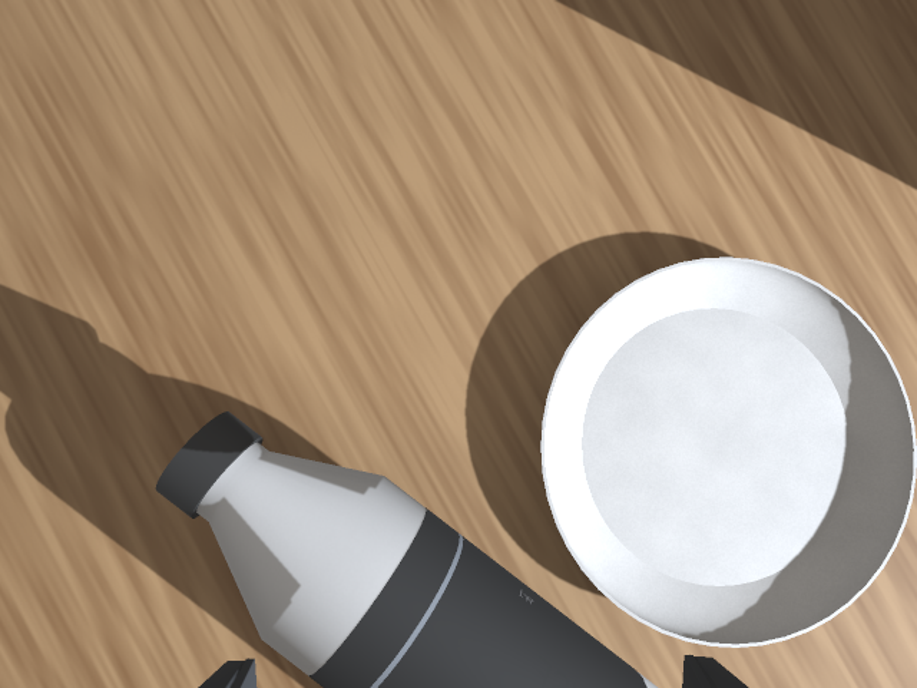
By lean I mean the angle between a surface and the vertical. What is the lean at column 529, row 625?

35°

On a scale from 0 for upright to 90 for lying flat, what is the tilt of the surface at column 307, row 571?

66°

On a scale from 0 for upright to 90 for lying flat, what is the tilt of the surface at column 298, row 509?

52°

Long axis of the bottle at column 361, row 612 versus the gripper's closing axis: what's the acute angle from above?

38°

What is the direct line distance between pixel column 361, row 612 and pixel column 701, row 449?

13 cm

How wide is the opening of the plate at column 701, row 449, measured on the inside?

13 cm

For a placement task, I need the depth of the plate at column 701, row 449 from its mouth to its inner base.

1 cm

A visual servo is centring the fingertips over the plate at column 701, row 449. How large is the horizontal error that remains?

10 cm

